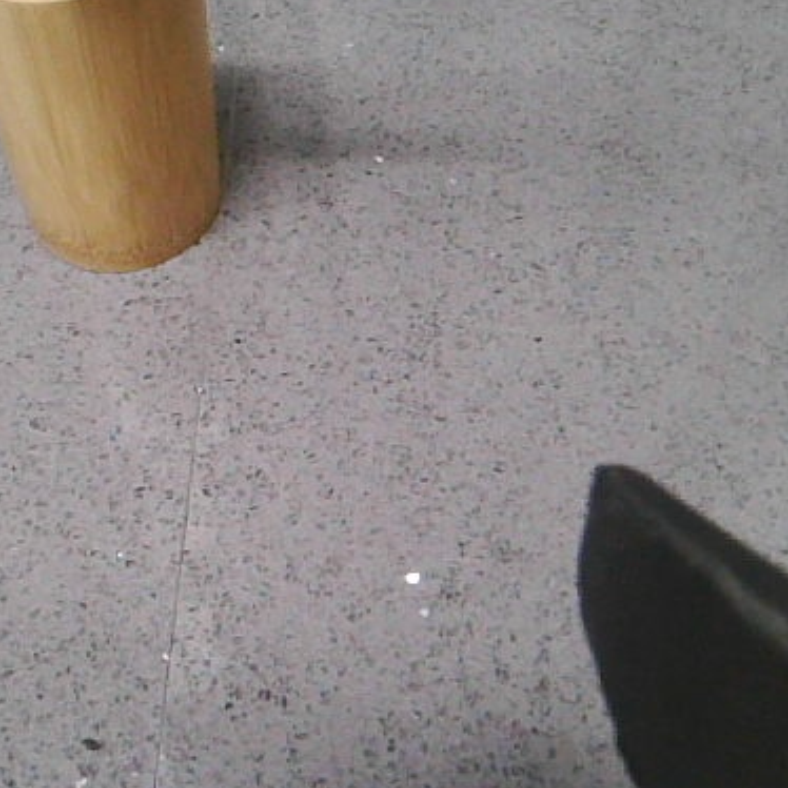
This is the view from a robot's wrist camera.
Compute the distance from the fingertips to the bamboo holder near 91,49. Use centimetres. Round it.
Answer:
22cm
